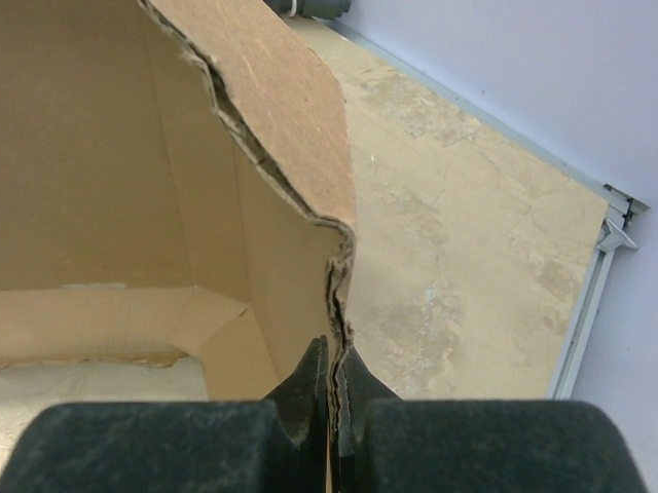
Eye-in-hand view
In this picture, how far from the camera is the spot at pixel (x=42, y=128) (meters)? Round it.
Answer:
0.29 meters
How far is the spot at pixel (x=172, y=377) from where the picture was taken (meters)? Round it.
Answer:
0.39 meters
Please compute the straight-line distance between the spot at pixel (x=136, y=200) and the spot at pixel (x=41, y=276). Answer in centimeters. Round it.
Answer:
13 centimeters
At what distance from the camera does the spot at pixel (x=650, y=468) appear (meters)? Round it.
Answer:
0.37 meters
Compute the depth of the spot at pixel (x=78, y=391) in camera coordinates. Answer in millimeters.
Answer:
378 millimeters
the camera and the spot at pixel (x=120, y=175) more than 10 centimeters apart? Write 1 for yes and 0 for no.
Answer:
1
